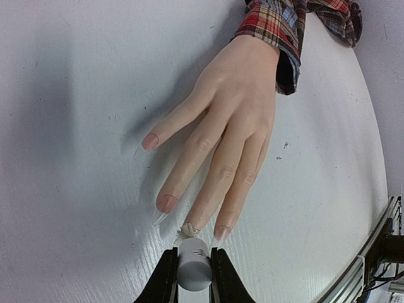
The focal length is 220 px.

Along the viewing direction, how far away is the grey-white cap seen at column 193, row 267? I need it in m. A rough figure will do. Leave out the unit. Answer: 0.07
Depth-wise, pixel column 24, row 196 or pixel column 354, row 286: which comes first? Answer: pixel column 24, row 196
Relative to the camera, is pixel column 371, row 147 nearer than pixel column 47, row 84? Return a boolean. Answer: false
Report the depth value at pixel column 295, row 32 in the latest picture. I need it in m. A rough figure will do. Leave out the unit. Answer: 0.20
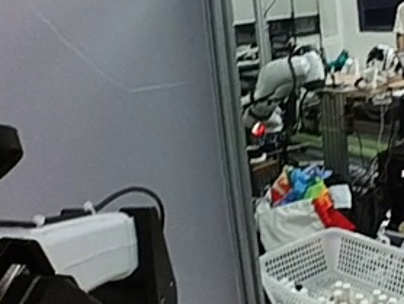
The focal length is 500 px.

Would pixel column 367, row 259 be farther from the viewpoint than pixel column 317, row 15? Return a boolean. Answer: false
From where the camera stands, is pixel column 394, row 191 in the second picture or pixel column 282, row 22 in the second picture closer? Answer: pixel column 394, row 191 in the second picture
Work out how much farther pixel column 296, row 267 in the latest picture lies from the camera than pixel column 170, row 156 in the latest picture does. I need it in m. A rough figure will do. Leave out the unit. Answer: 0.39
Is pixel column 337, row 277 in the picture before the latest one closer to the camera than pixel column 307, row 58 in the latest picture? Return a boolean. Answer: true
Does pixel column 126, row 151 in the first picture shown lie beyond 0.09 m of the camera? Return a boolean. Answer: true
